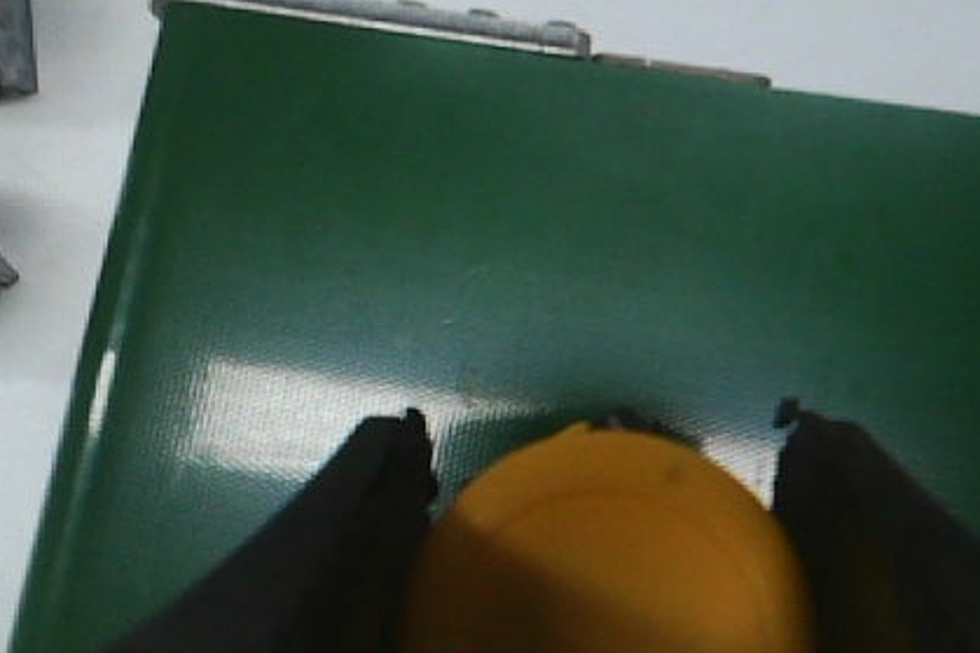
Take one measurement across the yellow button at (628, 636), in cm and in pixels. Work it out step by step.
Actual size ~ 3.8 cm
Edge pixels: (405, 636), (810, 636)
Size in the image = 810 - 405 = 405 px
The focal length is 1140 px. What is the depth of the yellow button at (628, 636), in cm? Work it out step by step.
Distance from the camera = focal length * actual size / size in the image = 1140 * 3.8 / 405 = 10.7 cm
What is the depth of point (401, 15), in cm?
20.4
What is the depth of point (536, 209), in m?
0.20
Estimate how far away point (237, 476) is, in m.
0.19
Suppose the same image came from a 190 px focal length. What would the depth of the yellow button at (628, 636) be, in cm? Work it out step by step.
Distance from the camera = focal length * actual size / size in the image = 190 * 3.8 / 405 = 1.8 cm
